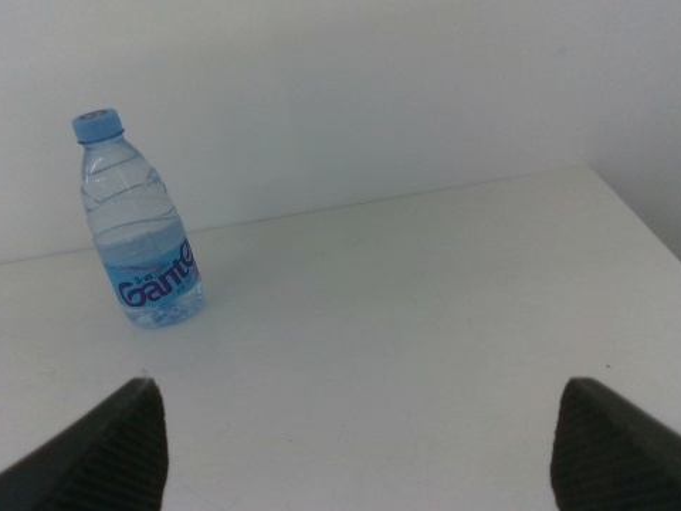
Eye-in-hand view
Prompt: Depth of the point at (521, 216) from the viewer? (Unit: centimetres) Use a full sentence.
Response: Measured from the camera, the point at (521, 216) is 57.1 cm away.

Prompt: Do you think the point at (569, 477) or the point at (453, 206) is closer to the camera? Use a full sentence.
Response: Weighing the point at (569, 477) against the point at (453, 206) for camera distance, the nearer is the point at (569, 477).

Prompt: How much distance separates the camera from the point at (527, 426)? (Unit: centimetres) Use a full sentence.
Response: Relative to the camera, the point at (527, 426) sits at a depth of 34.7 cm.

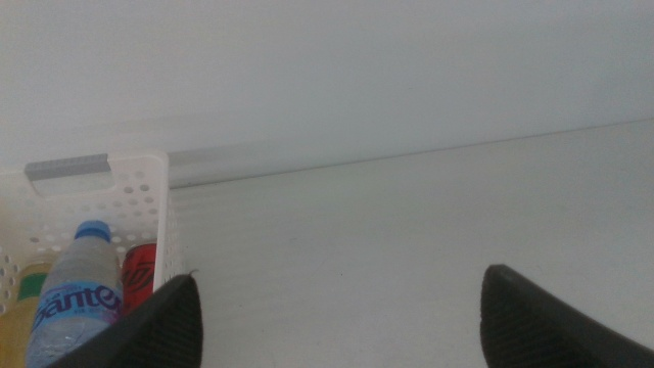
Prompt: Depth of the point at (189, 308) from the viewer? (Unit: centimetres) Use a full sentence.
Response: Measured from the camera, the point at (189, 308) is 10.6 cm away.

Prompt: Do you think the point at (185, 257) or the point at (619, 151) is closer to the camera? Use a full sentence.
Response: Weighing the point at (185, 257) against the point at (619, 151) for camera distance, the nearer is the point at (185, 257).

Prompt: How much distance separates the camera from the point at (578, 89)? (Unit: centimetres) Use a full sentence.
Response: Relative to the camera, the point at (578, 89) sits at a depth of 64.1 cm.

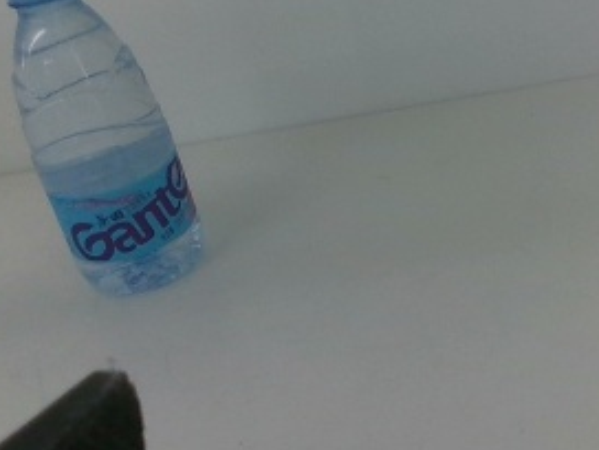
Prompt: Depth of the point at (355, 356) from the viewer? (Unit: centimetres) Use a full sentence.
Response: Measured from the camera, the point at (355, 356) is 42.6 cm away.

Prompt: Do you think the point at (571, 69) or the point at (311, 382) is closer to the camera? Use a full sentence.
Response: Weighing the point at (571, 69) against the point at (311, 382) for camera distance, the nearer is the point at (311, 382).

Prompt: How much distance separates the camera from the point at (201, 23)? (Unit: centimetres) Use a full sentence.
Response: Relative to the camera, the point at (201, 23) sits at a depth of 62.4 cm.

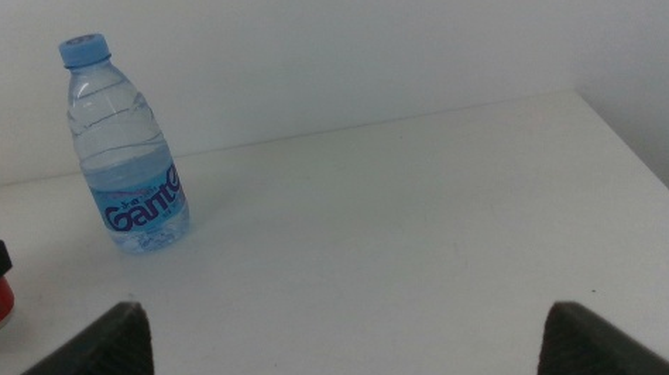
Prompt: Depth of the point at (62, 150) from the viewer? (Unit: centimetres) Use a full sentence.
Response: Measured from the camera, the point at (62, 150) is 64.5 cm away.

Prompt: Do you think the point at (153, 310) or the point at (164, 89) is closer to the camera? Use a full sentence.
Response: Weighing the point at (153, 310) against the point at (164, 89) for camera distance, the nearer is the point at (153, 310).

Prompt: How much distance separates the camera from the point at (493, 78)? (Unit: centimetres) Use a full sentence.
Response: Relative to the camera, the point at (493, 78) sits at a depth of 63.1 cm.

